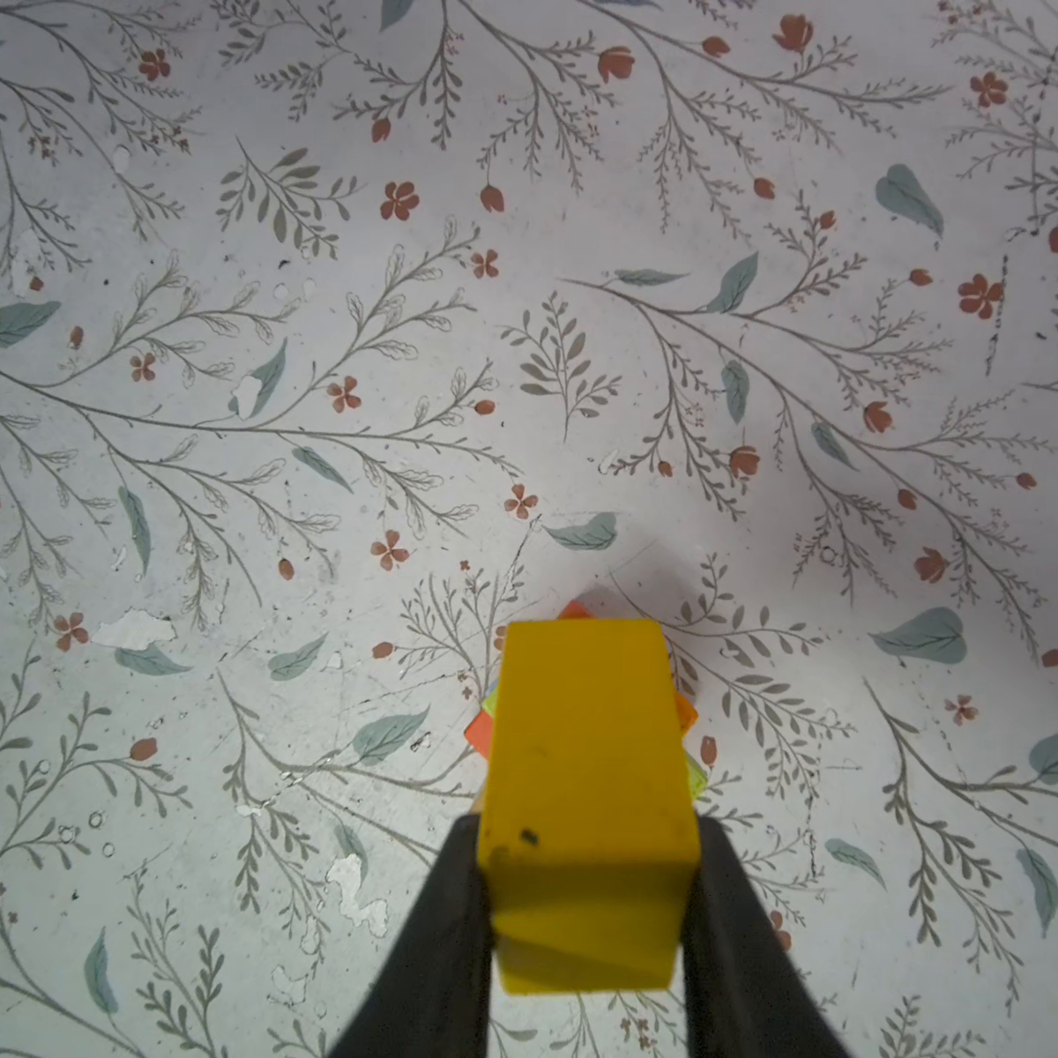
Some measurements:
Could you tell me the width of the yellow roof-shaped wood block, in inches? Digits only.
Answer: 1.1
